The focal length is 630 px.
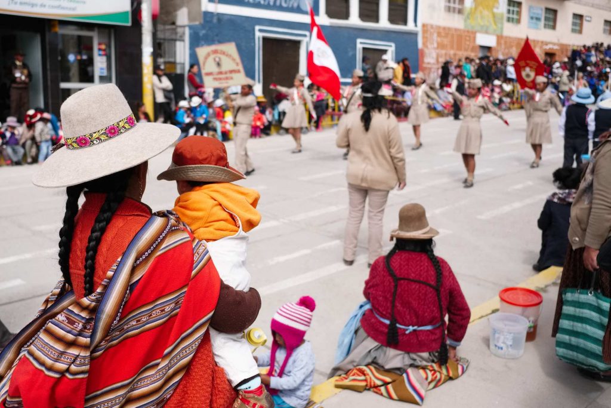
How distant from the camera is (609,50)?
119ft

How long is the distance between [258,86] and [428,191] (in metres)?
11.3

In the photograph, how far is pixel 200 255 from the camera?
2.01 meters

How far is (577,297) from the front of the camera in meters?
3.94

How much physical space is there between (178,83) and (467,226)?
12.2 metres

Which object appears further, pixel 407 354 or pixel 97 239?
pixel 407 354

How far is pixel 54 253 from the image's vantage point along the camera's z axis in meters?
7.02

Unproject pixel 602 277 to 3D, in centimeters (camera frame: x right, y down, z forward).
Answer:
(179, 44, 380)

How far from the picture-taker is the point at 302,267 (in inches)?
265

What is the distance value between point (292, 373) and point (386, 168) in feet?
10.9

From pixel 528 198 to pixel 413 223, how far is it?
6891 millimetres

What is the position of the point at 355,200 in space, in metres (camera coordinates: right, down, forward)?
(0.54, -0.04, 6.77)

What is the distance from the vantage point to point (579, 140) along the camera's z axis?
36.5 feet

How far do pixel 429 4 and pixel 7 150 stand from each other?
2012 centimetres

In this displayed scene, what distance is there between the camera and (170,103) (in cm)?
1748

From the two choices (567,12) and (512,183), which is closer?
(512,183)

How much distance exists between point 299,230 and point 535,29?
2998cm

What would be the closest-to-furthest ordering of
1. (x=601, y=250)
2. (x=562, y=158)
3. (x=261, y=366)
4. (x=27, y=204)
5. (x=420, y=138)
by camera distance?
(x=601, y=250)
(x=261, y=366)
(x=27, y=204)
(x=562, y=158)
(x=420, y=138)

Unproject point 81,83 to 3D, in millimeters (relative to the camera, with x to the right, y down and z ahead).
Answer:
(-5875, -3145, 16516)

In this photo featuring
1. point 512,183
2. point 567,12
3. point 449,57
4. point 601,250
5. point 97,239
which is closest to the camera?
point 97,239

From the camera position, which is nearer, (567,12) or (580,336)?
(580,336)

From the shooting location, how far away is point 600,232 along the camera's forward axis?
3701 mm

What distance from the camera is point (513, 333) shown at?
445cm
